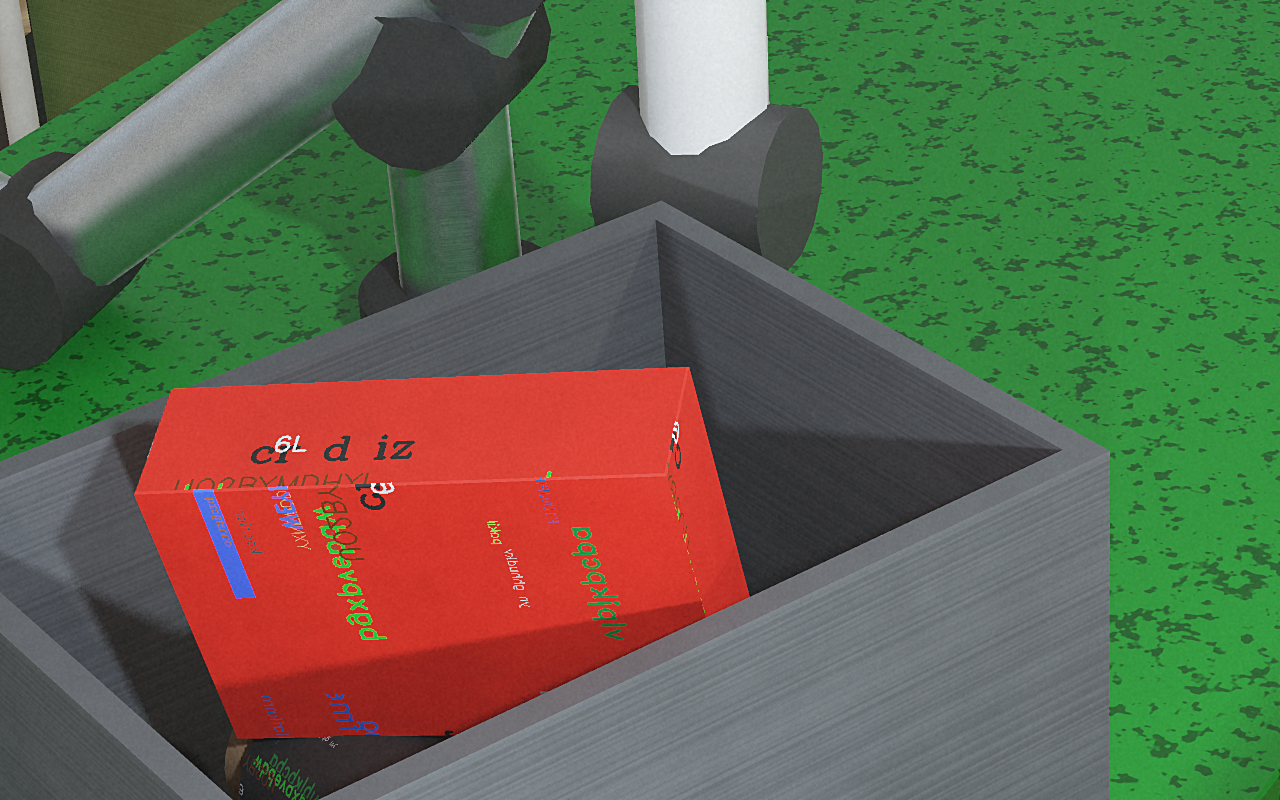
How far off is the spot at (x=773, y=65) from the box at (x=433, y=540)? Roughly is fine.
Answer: 1.0 m
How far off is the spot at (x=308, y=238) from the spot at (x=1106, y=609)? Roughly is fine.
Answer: 0.8 m
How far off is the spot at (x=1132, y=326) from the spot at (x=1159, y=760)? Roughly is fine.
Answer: 0.4 m
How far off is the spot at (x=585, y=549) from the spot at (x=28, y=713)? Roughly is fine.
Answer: 0.2 m
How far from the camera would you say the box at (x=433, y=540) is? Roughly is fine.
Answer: 1.3 m
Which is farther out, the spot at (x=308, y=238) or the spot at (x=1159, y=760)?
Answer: the spot at (x=308, y=238)
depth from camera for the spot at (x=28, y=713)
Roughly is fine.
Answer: 1.3 m
